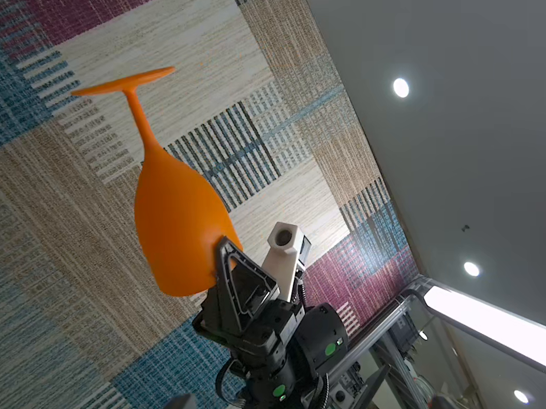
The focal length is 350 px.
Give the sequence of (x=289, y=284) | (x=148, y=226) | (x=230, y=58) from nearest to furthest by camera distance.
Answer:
(x=148, y=226)
(x=289, y=284)
(x=230, y=58)

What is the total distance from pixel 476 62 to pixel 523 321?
142.7 cm

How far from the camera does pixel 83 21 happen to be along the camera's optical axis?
0.60 metres

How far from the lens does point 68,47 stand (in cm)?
59.7

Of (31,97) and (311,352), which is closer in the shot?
(311,352)

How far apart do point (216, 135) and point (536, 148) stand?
5.526 feet

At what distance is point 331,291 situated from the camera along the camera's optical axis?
81.7 cm

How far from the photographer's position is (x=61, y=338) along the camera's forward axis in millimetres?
638

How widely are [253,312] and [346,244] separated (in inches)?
20.41

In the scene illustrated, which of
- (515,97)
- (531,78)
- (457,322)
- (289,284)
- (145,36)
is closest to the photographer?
(289,284)

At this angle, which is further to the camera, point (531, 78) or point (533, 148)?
point (533, 148)

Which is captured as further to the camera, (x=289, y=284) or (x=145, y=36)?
(x=145, y=36)

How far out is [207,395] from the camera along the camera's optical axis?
2.415 feet

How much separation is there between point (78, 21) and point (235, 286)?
508 millimetres

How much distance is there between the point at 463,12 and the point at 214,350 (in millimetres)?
1723

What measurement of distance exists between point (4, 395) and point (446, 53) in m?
2.04

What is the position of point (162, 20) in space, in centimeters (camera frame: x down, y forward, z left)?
(-29.7, 63.4, 18.7)

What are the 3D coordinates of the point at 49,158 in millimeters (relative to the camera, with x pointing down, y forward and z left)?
(-68, 605, 354)

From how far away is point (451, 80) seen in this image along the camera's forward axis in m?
1.81

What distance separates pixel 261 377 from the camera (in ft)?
1.21

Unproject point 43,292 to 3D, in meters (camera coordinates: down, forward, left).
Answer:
(0.139, 0.622, 0.378)

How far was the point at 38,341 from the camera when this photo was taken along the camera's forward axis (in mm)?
627

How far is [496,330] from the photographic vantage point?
2.131 ft
